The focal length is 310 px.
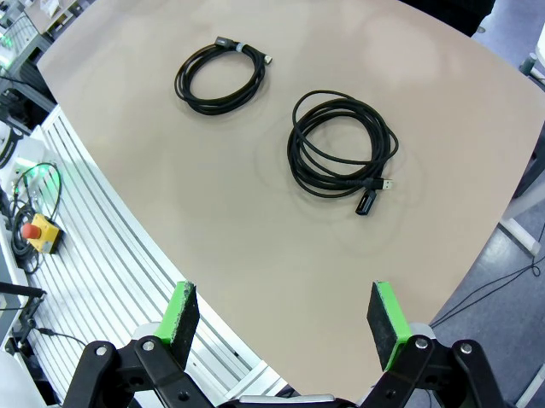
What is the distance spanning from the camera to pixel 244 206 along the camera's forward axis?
0.406 meters

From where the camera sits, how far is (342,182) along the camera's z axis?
366 millimetres

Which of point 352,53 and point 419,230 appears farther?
point 352,53

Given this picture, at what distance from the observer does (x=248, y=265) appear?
38.2 centimetres

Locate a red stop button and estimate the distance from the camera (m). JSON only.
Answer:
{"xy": [33, 230], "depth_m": 0.578}

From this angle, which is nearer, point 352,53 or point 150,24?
point 352,53

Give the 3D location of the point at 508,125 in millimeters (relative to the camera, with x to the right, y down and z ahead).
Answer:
(349, -117, 352)

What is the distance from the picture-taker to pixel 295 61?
0.460m

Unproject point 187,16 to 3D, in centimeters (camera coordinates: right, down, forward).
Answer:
(-18.4, -40.6, 56.6)

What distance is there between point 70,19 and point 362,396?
3.824 meters

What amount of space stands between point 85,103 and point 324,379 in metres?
0.676

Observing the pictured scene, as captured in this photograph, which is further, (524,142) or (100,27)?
(100,27)

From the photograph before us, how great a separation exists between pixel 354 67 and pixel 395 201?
22.0 cm

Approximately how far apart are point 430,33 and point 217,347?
663mm

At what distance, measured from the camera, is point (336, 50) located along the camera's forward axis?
44.9 cm

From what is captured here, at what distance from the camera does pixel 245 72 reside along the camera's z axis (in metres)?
0.474

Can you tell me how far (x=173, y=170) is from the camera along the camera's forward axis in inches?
17.67

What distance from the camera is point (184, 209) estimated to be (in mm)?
425
